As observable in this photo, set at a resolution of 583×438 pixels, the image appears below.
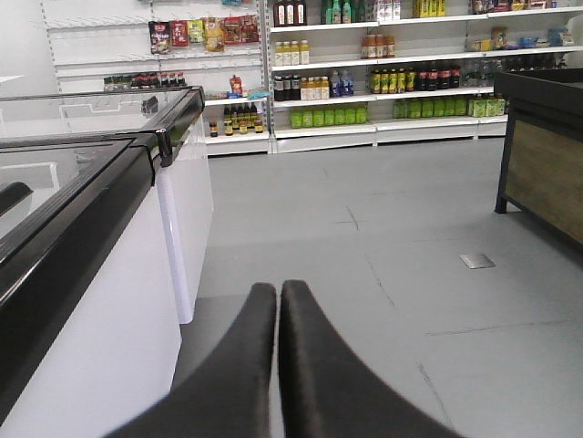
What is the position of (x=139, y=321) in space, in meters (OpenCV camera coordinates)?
(-0.236, 0.206, 0.760)

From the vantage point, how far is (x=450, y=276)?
6.266 ft

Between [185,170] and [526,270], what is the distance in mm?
1514

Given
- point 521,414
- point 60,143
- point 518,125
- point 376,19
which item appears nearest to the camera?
point 60,143

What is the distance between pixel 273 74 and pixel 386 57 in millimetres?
981

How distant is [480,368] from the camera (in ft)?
4.617

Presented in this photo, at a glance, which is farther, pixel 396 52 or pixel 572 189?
pixel 396 52

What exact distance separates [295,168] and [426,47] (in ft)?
5.586

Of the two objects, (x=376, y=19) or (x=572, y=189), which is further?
(x=376, y=19)

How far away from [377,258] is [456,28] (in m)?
2.806

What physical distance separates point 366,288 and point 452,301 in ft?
1.075

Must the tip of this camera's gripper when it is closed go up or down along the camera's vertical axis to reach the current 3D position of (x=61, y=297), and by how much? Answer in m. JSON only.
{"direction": "down", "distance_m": 0.069}

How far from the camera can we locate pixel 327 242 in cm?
227.2

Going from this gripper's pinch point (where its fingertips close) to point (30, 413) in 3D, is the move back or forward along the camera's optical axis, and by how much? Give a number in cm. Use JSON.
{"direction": "forward", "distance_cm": 27.9}

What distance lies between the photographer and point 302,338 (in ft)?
0.288

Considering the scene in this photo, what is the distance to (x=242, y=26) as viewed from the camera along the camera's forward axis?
12.648 feet

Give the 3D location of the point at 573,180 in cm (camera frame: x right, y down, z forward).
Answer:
(120.8, -7.7, 187.2)

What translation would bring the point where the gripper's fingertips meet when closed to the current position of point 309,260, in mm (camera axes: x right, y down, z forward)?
(134, 259, 1987)

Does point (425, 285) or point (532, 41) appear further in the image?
point (532, 41)

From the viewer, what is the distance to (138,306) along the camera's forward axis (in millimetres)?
761

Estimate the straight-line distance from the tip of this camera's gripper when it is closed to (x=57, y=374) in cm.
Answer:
43.2

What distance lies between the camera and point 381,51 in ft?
12.579

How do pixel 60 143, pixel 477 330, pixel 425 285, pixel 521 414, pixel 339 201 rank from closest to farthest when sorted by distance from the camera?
pixel 60 143 → pixel 521 414 → pixel 477 330 → pixel 425 285 → pixel 339 201

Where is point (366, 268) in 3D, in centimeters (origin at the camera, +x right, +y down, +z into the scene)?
(38.3, 31.0, 200.2)

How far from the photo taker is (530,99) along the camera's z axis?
2000 millimetres

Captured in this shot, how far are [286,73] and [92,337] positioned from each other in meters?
3.597

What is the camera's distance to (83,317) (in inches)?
21.04
